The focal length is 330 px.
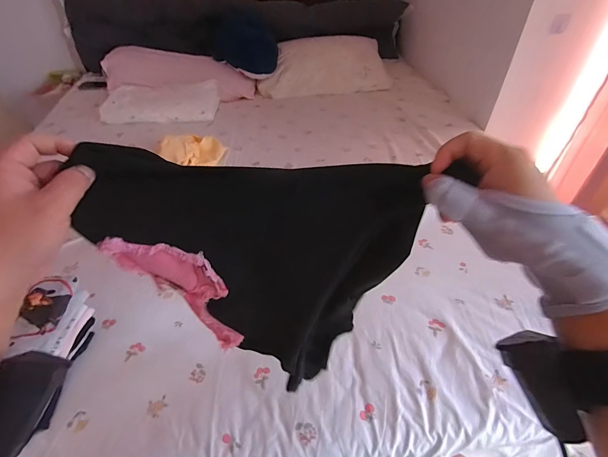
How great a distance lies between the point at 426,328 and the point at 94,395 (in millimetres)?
614

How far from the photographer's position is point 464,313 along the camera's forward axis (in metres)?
0.67

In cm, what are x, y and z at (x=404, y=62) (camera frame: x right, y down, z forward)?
(52.4, -86.7, 171.9)

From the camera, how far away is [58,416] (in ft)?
1.79

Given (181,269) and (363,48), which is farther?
(363,48)

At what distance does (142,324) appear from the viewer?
26.81 inches

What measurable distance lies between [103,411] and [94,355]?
0.390 ft

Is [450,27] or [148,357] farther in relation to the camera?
[450,27]

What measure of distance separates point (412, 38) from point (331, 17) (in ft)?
1.37

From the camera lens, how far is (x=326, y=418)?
1.782 feet

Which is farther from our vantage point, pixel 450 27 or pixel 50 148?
pixel 450 27

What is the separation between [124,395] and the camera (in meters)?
0.57

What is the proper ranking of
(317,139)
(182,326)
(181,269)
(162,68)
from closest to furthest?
(181,269) < (182,326) < (317,139) < (162,68)

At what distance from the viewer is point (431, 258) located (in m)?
0.78

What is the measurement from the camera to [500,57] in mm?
1161

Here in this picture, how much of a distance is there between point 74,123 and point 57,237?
4.920 ft

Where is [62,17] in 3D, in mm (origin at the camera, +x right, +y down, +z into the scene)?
(-1196, -1046, 1630)

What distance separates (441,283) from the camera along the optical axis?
0.73 meters

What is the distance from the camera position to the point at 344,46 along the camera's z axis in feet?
5.40

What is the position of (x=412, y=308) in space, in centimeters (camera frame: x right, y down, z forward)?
(22.7, 16.7, 68.8)

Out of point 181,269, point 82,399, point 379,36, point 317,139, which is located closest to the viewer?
point 181,269

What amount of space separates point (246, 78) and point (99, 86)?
72.4 cm

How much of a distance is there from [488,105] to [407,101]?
1.165 ft
